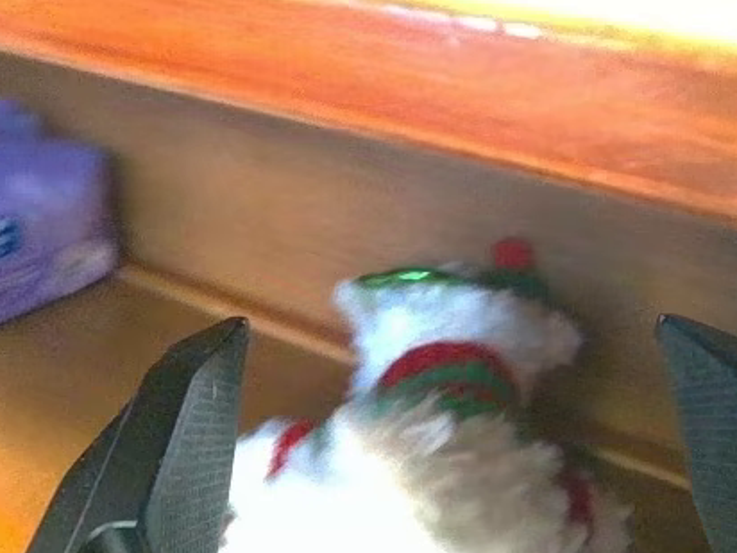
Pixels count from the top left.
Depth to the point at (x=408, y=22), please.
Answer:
Roughly 7.5 centimetres from the viewpoint.
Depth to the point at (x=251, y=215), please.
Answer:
Roughly 31.9 centimetres from the viewpoint.
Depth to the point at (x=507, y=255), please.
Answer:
Roughly 24.5 centimetres from the viewpoint.
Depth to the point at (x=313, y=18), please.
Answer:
Roughly 7.8 centimetres from the viewpoint.
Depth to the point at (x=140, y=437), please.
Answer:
Roughly 7.9 centimetres from the viewpoint.
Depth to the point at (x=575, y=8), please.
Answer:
Roughly 7.0 centimetres from the viewpoint.
